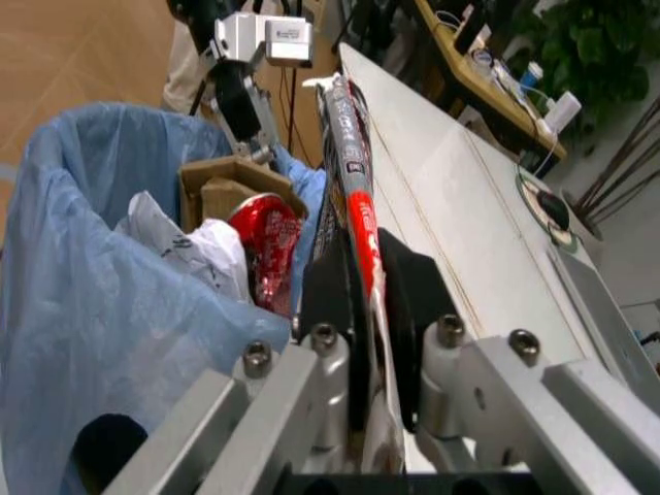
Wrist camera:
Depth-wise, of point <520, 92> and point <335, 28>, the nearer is point <520, 92>.
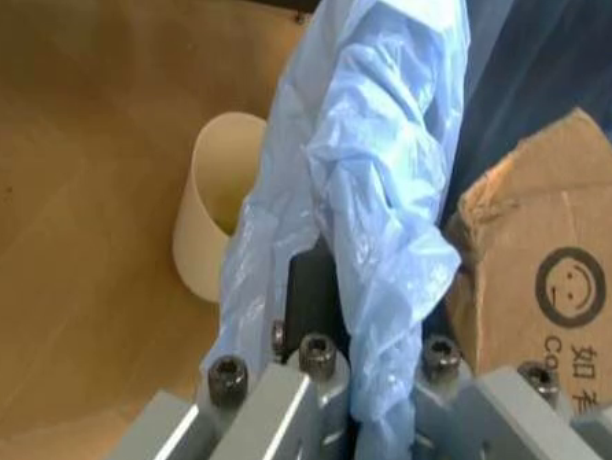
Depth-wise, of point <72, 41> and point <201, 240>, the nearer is point <201, 240>.
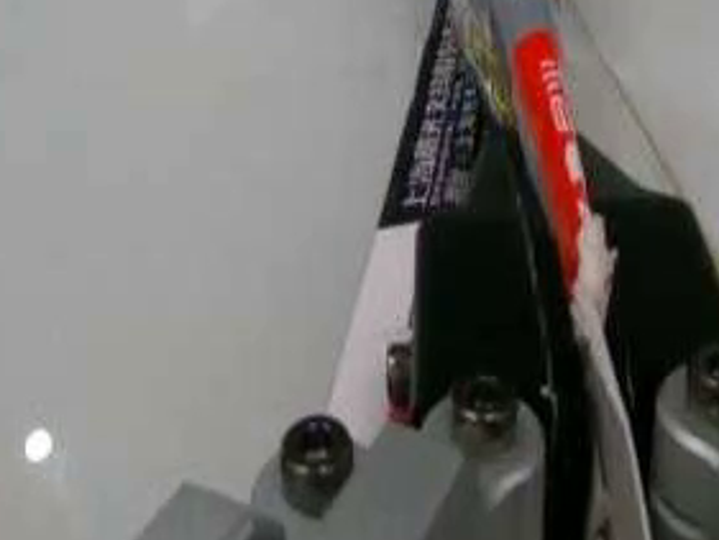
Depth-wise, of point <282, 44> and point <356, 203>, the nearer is point <356, 203>.
